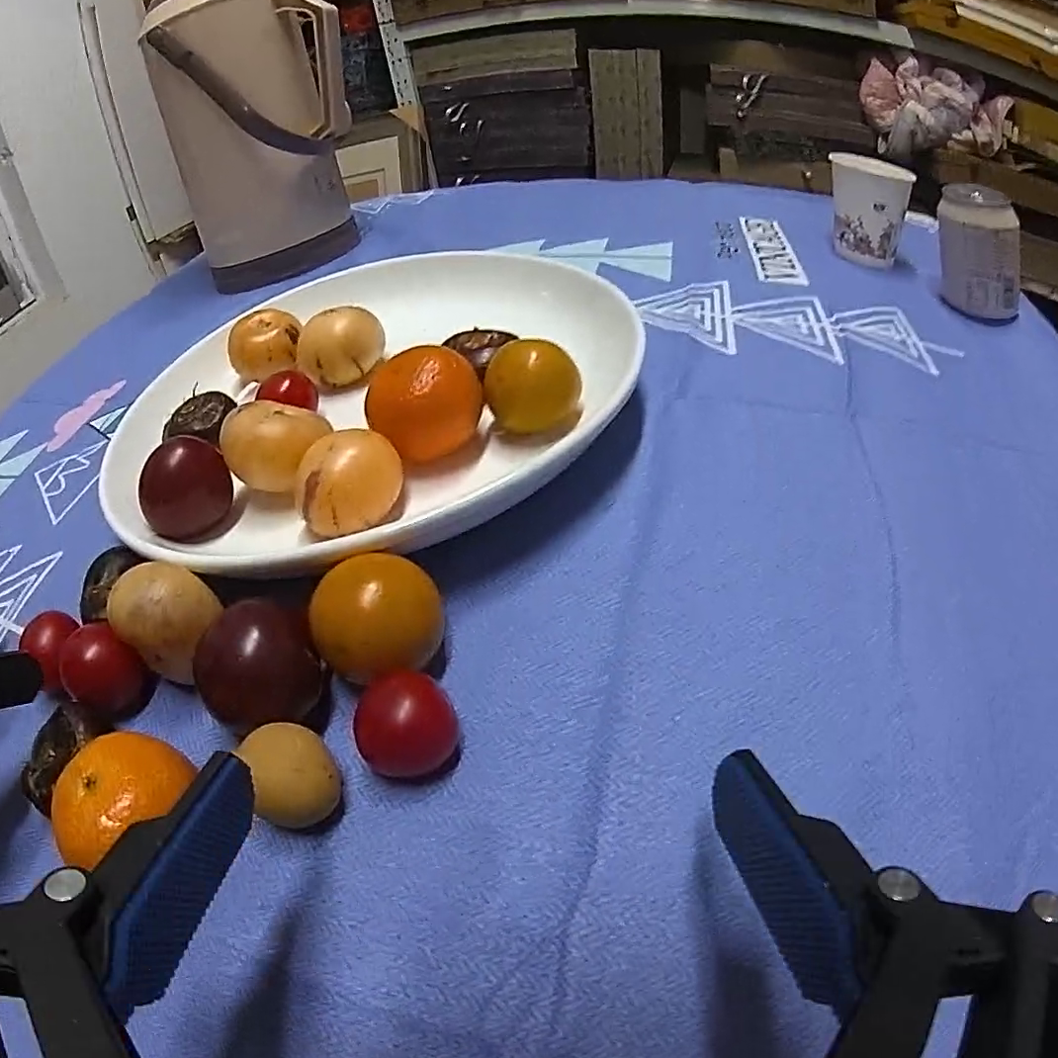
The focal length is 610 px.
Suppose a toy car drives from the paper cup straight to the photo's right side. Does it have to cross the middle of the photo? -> no
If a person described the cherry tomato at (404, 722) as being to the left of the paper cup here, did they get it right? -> yes
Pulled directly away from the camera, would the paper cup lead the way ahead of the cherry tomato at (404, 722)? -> yes
